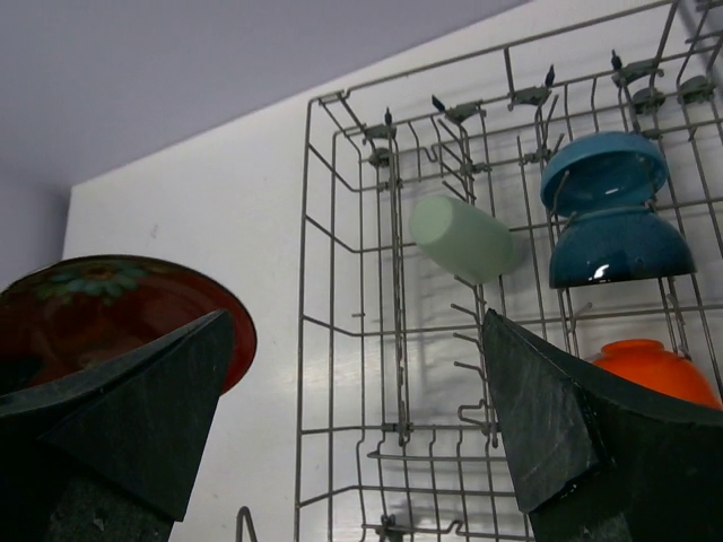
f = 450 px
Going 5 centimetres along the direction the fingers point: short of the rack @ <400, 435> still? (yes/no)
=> yes
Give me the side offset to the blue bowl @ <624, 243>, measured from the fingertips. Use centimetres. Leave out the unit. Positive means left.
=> -21.9
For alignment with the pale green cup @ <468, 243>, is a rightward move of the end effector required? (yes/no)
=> yes
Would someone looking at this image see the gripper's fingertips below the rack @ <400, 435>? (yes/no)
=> no
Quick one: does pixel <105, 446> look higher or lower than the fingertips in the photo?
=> lower
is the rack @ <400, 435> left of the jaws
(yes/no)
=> no
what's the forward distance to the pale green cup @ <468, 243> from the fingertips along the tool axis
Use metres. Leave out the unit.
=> 0.216
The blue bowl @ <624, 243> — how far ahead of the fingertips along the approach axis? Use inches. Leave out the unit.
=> 6.9
